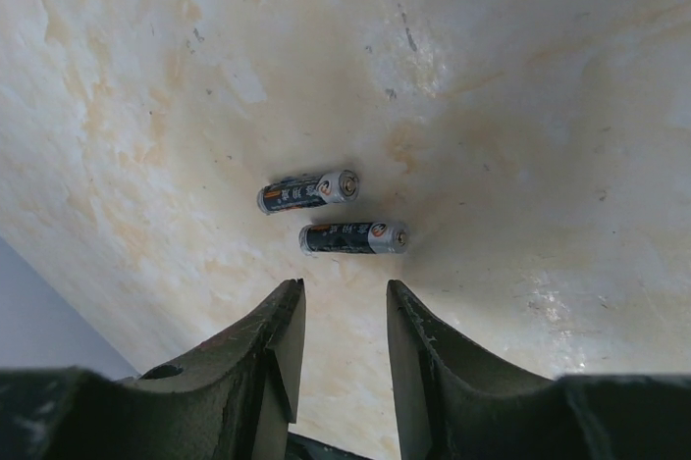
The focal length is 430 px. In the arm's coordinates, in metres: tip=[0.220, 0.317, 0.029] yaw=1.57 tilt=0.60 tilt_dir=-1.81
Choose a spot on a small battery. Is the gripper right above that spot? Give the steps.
Small battery: at (376, 236)
Going straight down, the gripper lands at: (364, 261)
Offset right in the picture ≈ 0.008 m
Offset up in the picture ≈ 0.024 m
Picture right, in the arm's axes = (cos(yaw), sin(yaw)) = (cos(1.57), sin(1.57)) = (0.001, 1.000)
Picture up, in the arm's axes = (-sin(yaw), cos(yaw)) = (-1.000, 0.001)
Move = offset right × picture right + offset up × picture up = 0.008 × (0.001, 1.000) + 0.024 × (-1.000, 0.001) = (-0.024, 0.008) m
Goal = tip + move = (0.220, 0.317) + (-0.024, 0.008) = (0.196, 0.325) m
Distance to move = √((-0.024)² + 0.008²) = 0.025 m
Lined up (within 0.02 m)? 0.025 ≥ 0.02, so no
